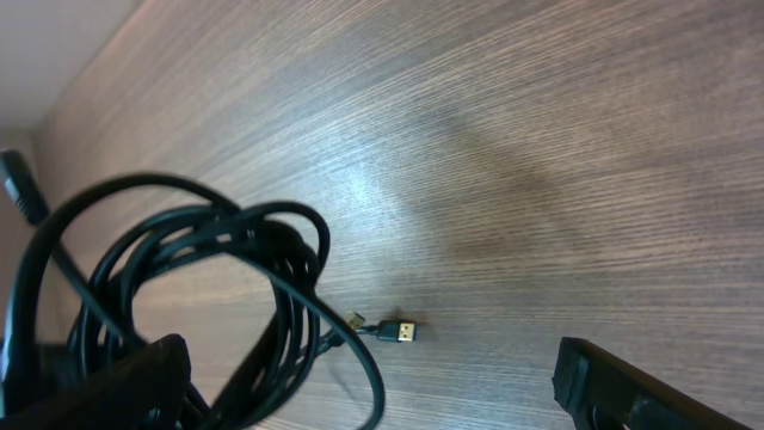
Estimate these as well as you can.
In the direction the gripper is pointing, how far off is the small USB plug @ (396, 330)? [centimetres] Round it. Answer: 16 cm
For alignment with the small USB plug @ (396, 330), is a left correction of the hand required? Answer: No
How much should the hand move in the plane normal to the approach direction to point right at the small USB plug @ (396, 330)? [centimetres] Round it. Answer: Right: 1 cm / down: 13 cm
